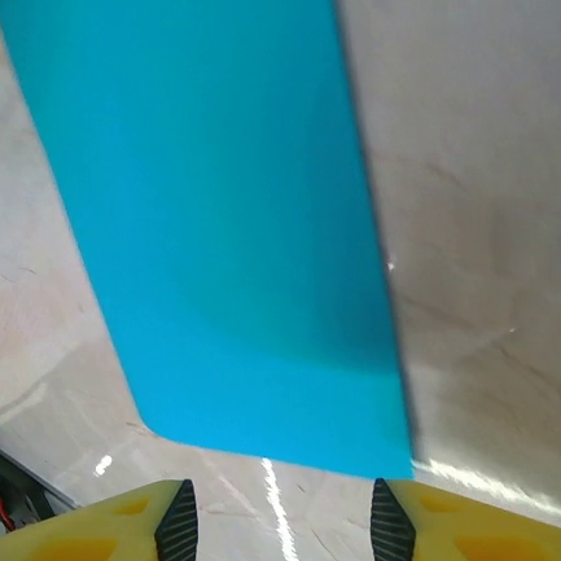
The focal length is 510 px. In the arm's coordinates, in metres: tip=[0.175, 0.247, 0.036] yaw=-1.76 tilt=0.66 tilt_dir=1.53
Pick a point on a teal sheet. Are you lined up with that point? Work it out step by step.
Teal sheet: pixel (196, 123)
Where the gripper would land, going straight down: (361, 417)
Gap right in the picture ≈ -0.042 m
Gap up in the picture ≈ 0.057 m
Picture right, in the arm's axes = (cos(yaw), sin(yaw)) = (cos(-1.76), sin(-1.76)) = (-0.188, -0.982)
Picture up, in the arm's axes = (-sin(yaw), cos(yaw)) = (0.982, -0.188)
Move = gap right * picture right + gap up * picture up = -0.042 * (-0.188, -0.982) + 0.057 * (0.982, -0.188) = (0.064, 0.031) m
Goal = tip + move = (0.175, 0.247) + (0.064, 0.031) = (0.239, 0.278) m
Distance to move = sqrt(0.064^2 + 0.031^2) = 0.071 m
Lined up (within 0.02 m)? 0.071 >= 0.02, so no
